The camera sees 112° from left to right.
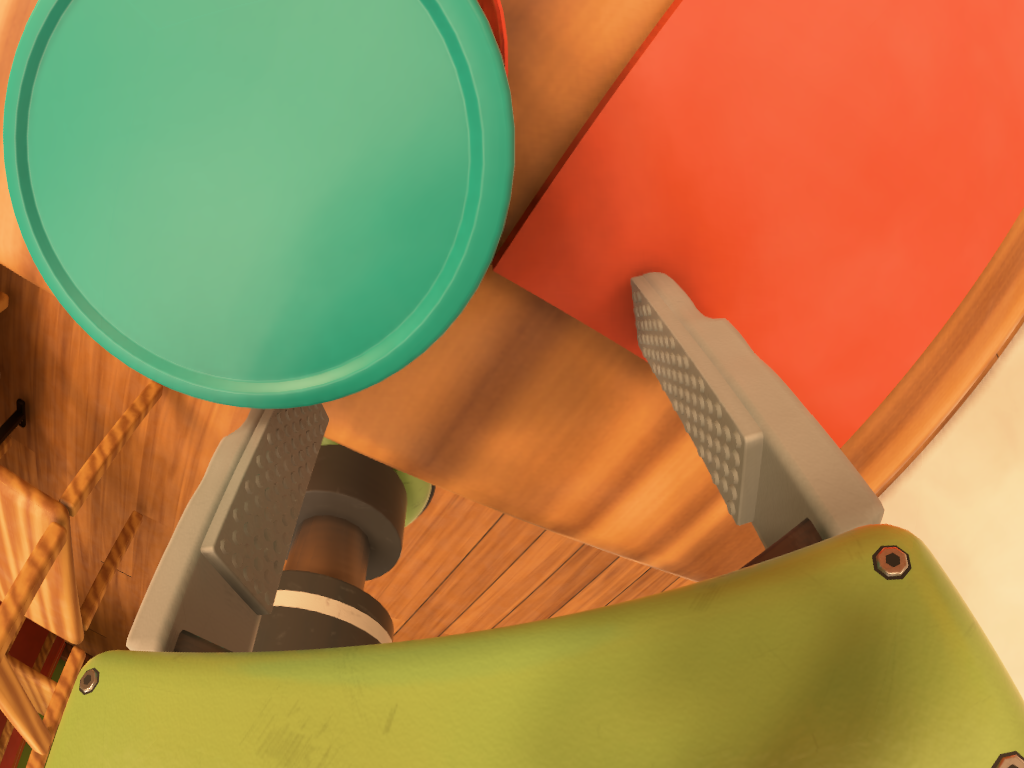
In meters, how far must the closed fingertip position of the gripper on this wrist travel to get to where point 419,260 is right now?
0.059

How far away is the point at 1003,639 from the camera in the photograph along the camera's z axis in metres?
0.833

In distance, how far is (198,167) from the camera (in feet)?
0.240

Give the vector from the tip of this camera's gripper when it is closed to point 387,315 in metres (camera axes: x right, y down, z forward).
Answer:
(-0.011, -0.003, -0.051)

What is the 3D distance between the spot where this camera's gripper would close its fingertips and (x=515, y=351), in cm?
1.7

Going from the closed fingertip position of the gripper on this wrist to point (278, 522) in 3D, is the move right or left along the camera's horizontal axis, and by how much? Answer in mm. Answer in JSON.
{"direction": "left", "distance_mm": 40}

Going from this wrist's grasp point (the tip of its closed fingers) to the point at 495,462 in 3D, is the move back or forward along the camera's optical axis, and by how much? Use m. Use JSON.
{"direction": "forward", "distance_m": 0.034}

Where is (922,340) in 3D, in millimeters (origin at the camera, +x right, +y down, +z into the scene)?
(153, -16, 153)

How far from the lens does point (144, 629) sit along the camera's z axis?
0.066 metres

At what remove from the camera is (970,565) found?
3.377ft

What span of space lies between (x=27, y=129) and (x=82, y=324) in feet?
0.146

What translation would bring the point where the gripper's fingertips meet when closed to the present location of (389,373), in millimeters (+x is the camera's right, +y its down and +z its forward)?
(-12, 8, -45)

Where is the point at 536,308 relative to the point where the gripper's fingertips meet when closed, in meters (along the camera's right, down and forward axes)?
(0.019, -0.012, 0.004)

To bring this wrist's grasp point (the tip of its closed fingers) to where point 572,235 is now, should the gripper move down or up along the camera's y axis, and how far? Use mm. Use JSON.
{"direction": "up", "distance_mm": 28}

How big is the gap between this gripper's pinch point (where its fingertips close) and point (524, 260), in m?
0.030

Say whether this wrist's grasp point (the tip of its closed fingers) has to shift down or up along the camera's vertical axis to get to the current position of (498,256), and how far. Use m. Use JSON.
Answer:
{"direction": "up", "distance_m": 0.024}

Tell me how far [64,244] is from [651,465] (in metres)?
0.188

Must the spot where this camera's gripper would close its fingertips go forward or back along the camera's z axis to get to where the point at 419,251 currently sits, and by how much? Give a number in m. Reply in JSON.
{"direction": "back", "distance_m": 0.058}

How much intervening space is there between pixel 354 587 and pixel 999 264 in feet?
1.261

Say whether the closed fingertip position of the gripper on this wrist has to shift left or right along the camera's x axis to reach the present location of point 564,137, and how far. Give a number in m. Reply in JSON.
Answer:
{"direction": "right", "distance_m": 0.026}
